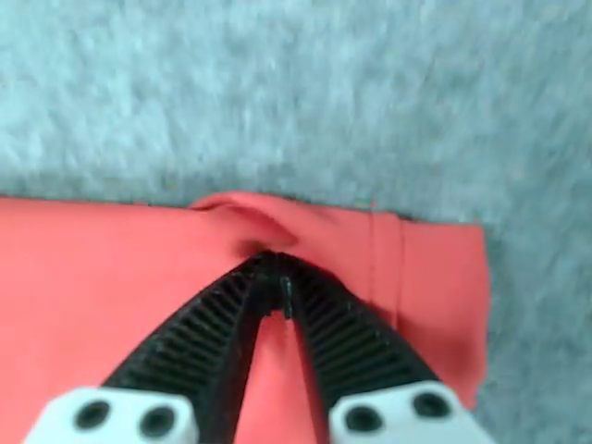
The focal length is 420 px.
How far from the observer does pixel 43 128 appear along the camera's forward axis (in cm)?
10.6

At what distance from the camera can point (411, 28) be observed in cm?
8.7

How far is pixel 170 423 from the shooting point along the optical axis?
75 millimetres

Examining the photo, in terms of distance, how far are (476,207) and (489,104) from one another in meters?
0.03

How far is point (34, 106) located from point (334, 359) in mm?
94

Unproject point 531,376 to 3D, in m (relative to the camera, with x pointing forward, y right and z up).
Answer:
(0.123, 0.070, -0.047)

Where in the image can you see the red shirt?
(93, 278)

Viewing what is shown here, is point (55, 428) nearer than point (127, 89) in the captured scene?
Yes

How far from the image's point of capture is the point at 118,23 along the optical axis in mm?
93

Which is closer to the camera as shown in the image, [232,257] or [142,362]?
[142,362]

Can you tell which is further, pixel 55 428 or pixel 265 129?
pixel 265 129

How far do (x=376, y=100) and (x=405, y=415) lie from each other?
6.4 centimetres

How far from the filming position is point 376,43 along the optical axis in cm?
8.8

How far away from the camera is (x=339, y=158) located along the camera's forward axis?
0.327ft

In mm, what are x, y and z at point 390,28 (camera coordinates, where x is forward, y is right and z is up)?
(87, 21, 39)

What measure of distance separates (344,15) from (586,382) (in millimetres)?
123

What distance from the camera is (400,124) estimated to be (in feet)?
0.31

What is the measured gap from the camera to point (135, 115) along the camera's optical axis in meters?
0.10
